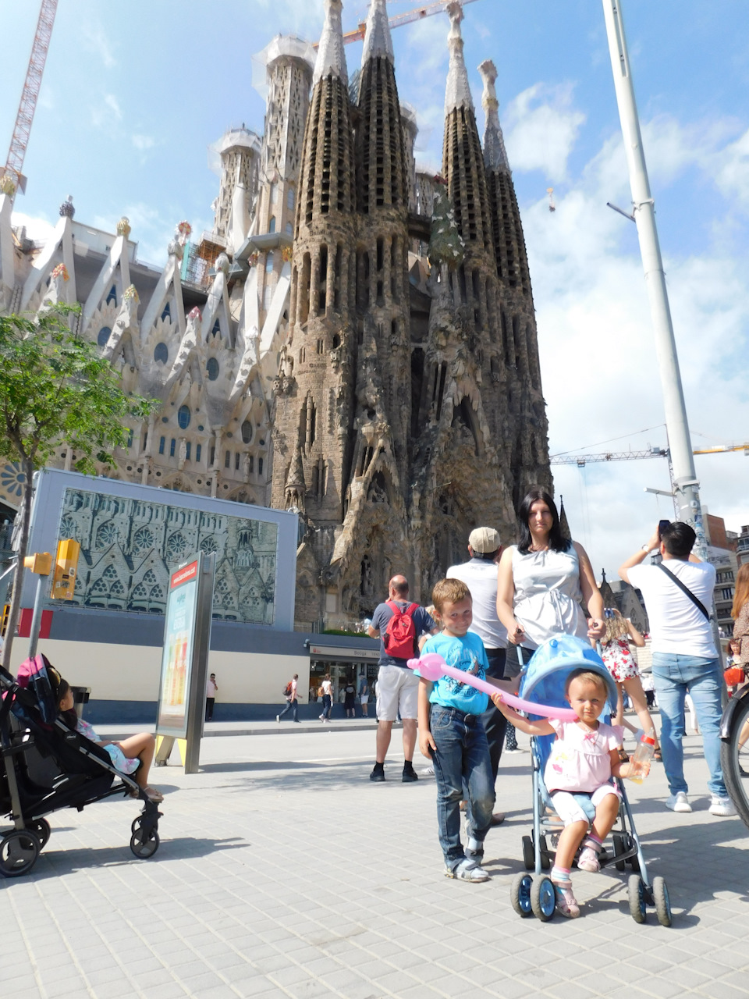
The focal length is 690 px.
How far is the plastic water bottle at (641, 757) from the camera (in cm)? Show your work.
Edge pixels: (646, 734), (637, 783)
True span ≈ 19.4 cm
Apparent span = √((646 − 637)² + (783 − 734)²) = 50 px
Distance from the camera = focal length × true span ÷ apparent span = 690 × 19.4 ÷ 50 = 267.7 cm
